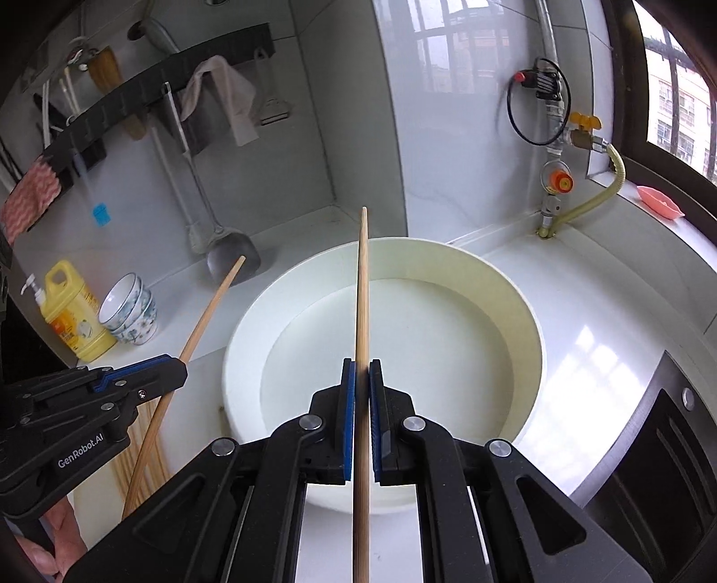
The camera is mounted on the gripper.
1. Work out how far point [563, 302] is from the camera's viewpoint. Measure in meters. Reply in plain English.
That's 0.311 m.
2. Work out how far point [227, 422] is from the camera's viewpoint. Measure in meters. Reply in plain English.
That's 0.265 m.
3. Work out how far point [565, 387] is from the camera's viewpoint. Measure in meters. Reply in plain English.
That's 0.231 m.
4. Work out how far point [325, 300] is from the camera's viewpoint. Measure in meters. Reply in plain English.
That's 0.355 m.
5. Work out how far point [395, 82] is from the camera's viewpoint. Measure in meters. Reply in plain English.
That's 0.210 m.
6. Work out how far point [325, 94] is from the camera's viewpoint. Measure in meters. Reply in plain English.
That's 0.350 m.
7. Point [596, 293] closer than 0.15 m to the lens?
Nope.
